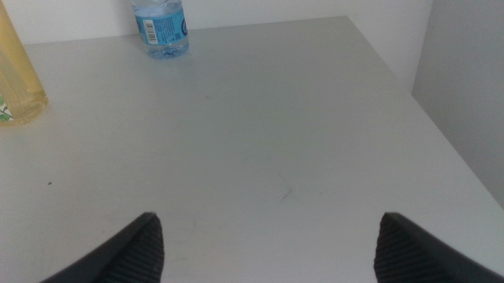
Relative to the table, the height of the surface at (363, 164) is 0.0 cm.
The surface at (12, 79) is 4.6 cm above the table.
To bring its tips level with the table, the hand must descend 12.1 cm.
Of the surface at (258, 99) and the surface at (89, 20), the surface at (258, 99) is lower.
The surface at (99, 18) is 3.1 cm above the table.
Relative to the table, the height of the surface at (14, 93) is 3.0 cm.
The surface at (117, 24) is 1.9 cm above the table.
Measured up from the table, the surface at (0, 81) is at 4.9 cm.
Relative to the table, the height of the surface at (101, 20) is 2.8 cm.
